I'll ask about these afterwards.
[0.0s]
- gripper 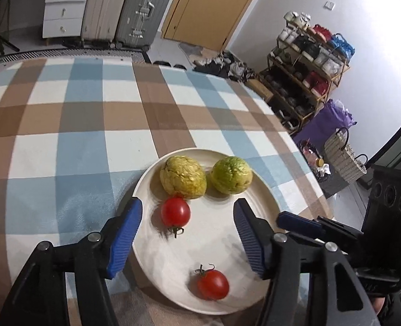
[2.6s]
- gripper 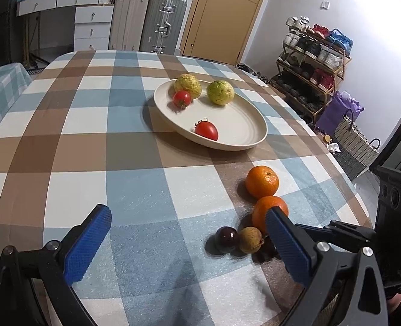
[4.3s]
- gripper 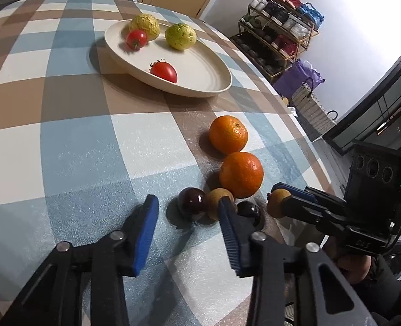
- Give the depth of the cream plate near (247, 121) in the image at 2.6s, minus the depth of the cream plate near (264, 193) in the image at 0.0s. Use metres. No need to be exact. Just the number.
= 0.08
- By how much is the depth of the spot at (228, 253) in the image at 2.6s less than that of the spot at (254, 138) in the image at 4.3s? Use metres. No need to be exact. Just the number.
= 0.09
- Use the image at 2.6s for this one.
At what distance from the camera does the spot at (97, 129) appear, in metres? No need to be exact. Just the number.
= 0.22
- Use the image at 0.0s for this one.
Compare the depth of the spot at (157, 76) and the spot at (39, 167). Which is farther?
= spot at (157, 76)
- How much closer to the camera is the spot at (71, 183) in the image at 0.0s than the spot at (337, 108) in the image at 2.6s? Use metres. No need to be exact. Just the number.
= 0.95
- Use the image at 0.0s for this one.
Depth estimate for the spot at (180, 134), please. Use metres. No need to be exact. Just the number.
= 0.28
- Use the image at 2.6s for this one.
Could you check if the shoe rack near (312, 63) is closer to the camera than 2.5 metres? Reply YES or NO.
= YES
